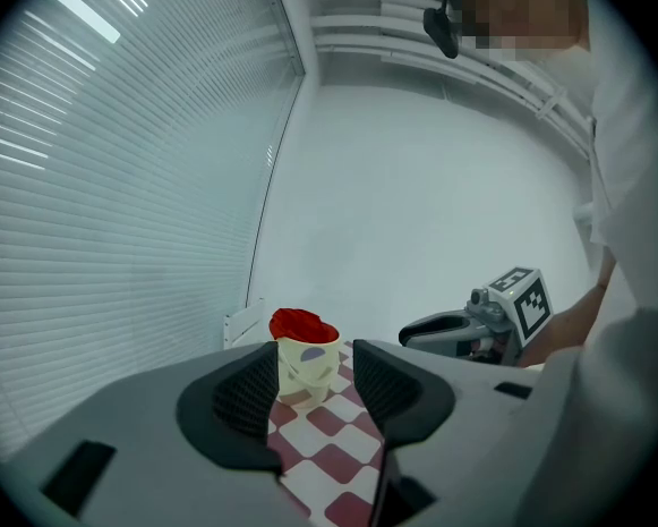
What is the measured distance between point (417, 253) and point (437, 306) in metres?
0.31

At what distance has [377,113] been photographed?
960 millimetres

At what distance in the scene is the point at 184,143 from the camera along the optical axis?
0.31 meters

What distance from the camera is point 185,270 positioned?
0.43m

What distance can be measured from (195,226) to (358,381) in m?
0.59

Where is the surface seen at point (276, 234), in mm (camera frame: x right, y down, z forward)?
(-305, -174, 966)

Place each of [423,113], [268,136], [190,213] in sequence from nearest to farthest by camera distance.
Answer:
[190,213] → [268,136] → [423,113]

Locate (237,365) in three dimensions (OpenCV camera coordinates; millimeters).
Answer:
(-39, 44, 61)

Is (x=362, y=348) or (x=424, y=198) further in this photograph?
(x=424, y=198)

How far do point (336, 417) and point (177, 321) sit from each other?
532 millimetres

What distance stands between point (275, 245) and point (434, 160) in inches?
44.47

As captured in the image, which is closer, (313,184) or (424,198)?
(424,198)

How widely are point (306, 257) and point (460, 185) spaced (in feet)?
3.46

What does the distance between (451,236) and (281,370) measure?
1.03m

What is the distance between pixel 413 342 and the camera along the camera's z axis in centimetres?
18.6

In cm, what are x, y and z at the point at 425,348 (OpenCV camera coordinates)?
(11.5, 10.0, 17.8)

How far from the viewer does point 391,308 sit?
2.950 ft

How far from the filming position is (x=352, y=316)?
3.119ft

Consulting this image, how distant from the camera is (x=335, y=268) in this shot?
0.97 m

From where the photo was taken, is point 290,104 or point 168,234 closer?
point 168,234

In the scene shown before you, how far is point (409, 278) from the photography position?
34.90 inches

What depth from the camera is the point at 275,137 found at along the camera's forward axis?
29.83 inches

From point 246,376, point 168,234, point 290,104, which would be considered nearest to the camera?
point 246,376
